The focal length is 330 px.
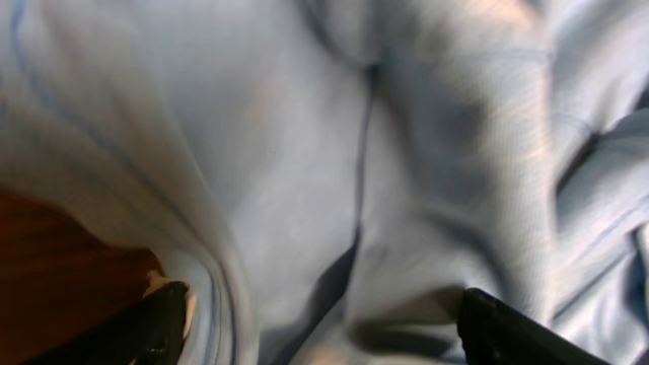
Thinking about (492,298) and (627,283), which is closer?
(492,298)

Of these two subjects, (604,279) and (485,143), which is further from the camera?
(604,279)

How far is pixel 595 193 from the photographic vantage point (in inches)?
4.25

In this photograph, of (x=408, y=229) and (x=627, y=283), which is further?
(x=627, y=283)

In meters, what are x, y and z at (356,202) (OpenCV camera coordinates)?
(0.010, 0.006, 0.112)

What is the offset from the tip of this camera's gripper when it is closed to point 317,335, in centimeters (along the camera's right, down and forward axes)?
(-0.2, 1.5, 1.0)

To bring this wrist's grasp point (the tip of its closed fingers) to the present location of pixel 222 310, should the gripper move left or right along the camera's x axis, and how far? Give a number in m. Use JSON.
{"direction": "left", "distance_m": 0.030}

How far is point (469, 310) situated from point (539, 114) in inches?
2.12

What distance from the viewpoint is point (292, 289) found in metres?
0.107

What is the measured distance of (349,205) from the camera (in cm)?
11.1

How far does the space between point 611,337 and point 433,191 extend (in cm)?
15.4

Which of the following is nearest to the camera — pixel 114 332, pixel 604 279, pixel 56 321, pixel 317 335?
pixel 114 332

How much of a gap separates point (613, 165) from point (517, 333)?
7.9 centimetres

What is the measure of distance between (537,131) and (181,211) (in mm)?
93

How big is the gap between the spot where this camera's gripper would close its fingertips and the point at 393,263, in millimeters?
24

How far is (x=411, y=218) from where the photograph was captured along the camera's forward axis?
10.8 cm

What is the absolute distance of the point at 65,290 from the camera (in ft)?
0.279

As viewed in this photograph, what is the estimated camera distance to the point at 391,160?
4.54 inches

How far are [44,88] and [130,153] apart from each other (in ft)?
0.077

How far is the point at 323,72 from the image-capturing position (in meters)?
0.103

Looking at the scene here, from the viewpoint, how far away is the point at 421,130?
0.300 ft

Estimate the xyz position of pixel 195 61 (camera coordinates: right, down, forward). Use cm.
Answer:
(-3.6, -3.3, 9.0)

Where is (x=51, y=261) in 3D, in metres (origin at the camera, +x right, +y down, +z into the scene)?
(-0.070, 0.020, 0.083)

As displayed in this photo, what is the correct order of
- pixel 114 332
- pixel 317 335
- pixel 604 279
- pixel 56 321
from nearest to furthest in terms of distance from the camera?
pixel 114 332
pixel 56 321
pixel 317 335
pixel 604 279

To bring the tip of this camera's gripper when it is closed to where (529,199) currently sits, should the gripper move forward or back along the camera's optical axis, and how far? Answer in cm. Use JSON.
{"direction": "back", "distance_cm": 1.8}

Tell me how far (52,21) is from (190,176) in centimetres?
4.8

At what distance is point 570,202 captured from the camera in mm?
110
